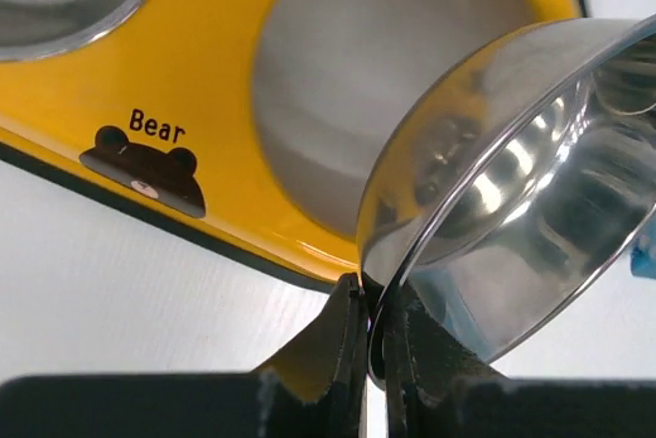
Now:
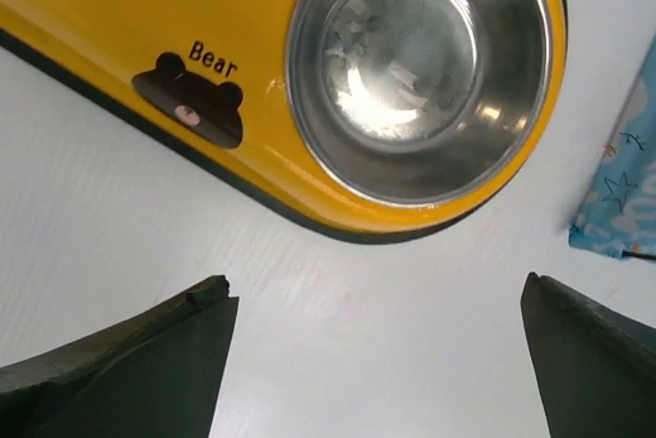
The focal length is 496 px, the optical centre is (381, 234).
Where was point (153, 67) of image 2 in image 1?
[93, 144]
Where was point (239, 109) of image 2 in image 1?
[194, 175]
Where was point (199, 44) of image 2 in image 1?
[139, 112]
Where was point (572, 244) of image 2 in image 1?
[635, 272]
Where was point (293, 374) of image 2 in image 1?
out of view
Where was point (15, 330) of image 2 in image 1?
hidden
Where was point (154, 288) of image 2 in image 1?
[158, 368]
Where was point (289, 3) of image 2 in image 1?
[230, 50]
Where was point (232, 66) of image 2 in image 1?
[179, 130]
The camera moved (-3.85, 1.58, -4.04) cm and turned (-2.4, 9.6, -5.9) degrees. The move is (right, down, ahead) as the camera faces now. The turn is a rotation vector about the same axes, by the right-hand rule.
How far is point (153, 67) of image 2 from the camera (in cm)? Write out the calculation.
Same point in image 1: (93, 144)
Lens distortion: small
With the camera's turn undone = (93, 144) rotated by (2.4, -9.6, 5.9) degrees = (-21, 72)
Shift in x = -21 − 153 = -174 px
Pixels from centre = -21 − 381 = -402 px
Depth = (focal length × move right − pixels from centre × move ahead) / shift = (496 × (-3.85) − (-402) × (-4.04)) / (-174) = (-1909.6 − 1624.08) / (-174) = -3533.68 / (-174) = 20.3 cm
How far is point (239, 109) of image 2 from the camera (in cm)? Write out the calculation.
Same point in image 1: (194, 175)
Lens distortion: small
With the camera's turn undone = (194, 175) rotated by (2.4, -9.6, 5.9) degrees = (99, 123)
Shift in x = 99 − 239 = -140 px
Pixels from centre = 99 − 381 = -282 px
Depth = (focal length × move right − pixels from centre × move ahead) / shift = (496 × (-3.85) − (-282) × (-4.04)) / (-140) = (-1909.6 − 1139.28) / (-140) = -3048.88 / (-140) = 21.8 cm
